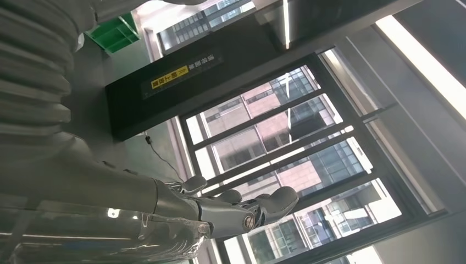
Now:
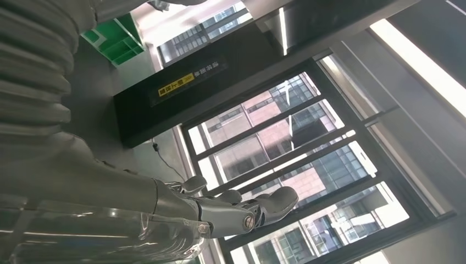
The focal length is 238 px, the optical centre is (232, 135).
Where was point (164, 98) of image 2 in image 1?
[156, 90]
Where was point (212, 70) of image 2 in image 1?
[208, 64]
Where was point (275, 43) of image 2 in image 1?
[273, 36]
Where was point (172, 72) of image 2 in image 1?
[166, 65]
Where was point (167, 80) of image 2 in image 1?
[160, 72]
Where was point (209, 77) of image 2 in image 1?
[204, 71]
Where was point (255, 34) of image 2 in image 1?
[252, 27]
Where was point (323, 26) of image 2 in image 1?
[324, 21]
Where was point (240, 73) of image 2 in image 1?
[236, 68]
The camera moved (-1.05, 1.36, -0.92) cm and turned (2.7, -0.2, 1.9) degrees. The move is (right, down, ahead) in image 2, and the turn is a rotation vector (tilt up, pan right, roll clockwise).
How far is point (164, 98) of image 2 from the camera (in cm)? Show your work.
Same point in image 1: (156, 90)
Lens distortion: small
Corrected for the turn = (156, 90) rotated by (-2.7, 0.2, -1.9) degrees = (156, 104)
Shift in x = 156 - 164 = -8 px, too small to triangulate
Estimated depth ≈ 47.0 cm
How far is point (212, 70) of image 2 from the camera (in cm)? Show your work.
Same point in image 1: (208, 64)
Lens distortion: small
Corrected for the turn = (208, 64) rotated by (-2.7, 0.2, -1.9) degrees = (207, 77)
Shift in y = 77 - 70 = 7 px, too small to triangulate
Estimated depth ≈ 46.7 cm
